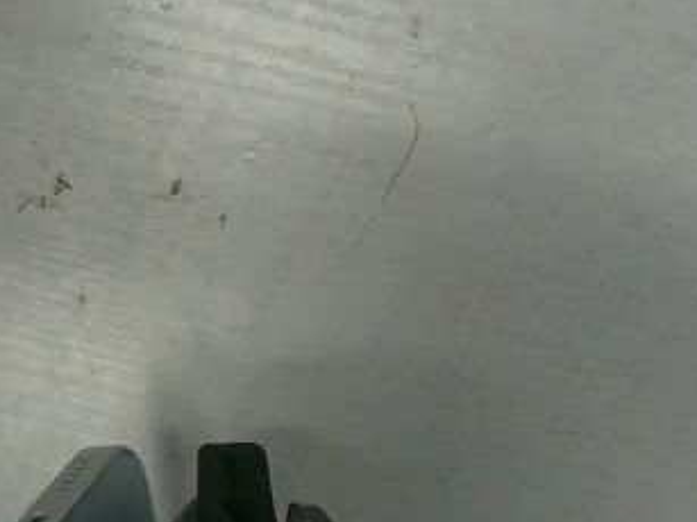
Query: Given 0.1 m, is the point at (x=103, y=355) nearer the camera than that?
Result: no
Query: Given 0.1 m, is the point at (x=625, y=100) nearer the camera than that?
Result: no
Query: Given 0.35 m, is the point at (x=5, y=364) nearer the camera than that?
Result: yes
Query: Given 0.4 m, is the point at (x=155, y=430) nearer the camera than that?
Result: yes
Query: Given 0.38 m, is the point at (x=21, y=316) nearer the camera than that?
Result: yes
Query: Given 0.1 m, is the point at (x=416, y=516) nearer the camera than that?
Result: no
